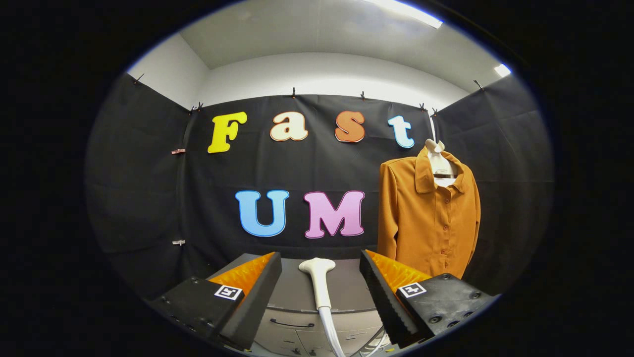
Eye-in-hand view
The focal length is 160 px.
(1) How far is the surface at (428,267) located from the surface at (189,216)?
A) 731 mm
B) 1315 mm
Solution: B
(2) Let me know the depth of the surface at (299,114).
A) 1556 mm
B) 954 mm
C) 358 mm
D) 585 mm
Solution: B
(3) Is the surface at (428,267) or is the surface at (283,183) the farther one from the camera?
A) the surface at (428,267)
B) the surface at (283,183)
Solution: B
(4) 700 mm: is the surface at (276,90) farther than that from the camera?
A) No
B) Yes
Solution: B
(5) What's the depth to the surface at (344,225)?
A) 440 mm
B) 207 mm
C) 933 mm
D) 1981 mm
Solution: C
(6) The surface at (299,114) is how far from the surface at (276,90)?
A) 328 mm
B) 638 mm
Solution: A
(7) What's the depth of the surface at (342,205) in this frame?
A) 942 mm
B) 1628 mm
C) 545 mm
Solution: A
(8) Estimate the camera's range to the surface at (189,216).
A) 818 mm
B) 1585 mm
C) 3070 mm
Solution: A
